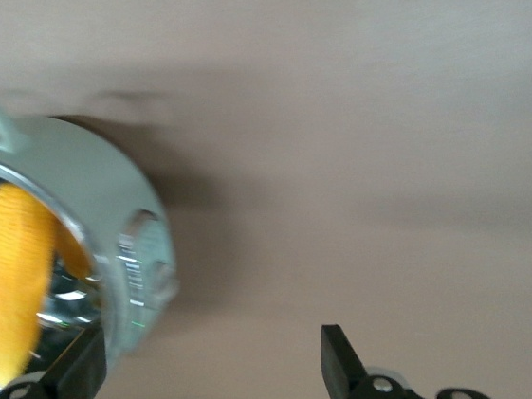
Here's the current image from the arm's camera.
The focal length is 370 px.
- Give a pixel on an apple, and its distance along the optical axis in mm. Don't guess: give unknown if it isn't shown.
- unknown
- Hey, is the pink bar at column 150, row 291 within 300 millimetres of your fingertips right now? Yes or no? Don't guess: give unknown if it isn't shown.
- unknown
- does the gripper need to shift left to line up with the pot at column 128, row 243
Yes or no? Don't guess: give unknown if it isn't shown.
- yes
